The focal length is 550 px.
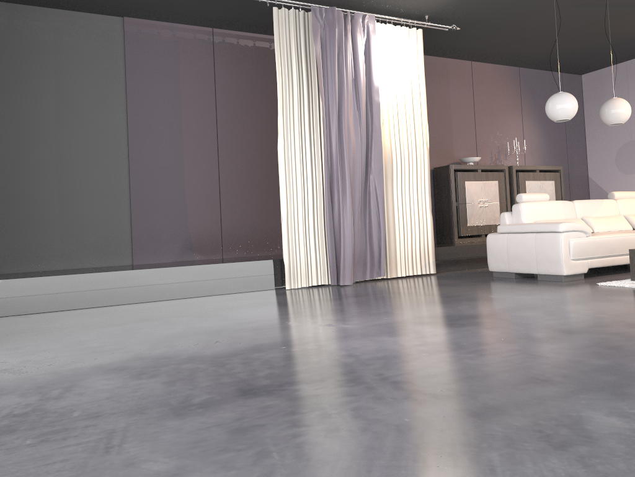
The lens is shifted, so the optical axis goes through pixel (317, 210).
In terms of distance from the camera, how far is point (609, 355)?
2.25 m

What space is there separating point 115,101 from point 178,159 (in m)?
0.90

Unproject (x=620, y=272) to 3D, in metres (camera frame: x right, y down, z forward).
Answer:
(3.05, 0.61, 5.53)

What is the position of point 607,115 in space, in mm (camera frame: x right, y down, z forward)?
(3122, -1027, 5914)

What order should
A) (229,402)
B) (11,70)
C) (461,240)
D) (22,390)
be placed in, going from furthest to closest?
(461,240) > (11,70) > (22,390) > (229,402)

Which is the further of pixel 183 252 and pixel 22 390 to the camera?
pixel 183 252

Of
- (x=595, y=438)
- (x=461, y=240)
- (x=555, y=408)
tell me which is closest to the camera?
(x=595, y=438)

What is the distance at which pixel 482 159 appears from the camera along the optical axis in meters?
8.28

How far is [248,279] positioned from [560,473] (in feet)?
14.3

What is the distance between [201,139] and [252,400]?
4.80m

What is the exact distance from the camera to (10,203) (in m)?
5.42

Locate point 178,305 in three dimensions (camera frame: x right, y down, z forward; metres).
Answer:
(-1.17, 0.79, 4.64)

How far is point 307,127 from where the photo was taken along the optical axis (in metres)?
5.65

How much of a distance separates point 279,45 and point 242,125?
1.29 m

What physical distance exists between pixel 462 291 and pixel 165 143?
141 inches

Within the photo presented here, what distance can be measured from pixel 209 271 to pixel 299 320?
6.45 feet

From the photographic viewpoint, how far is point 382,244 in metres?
5.77

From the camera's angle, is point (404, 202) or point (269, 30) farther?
point (269, 30)

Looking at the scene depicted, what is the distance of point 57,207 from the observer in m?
5.62

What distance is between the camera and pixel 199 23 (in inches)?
248

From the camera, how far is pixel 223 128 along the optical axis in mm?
6443

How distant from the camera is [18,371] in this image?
8.17ft

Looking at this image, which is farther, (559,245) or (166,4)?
(166,4)
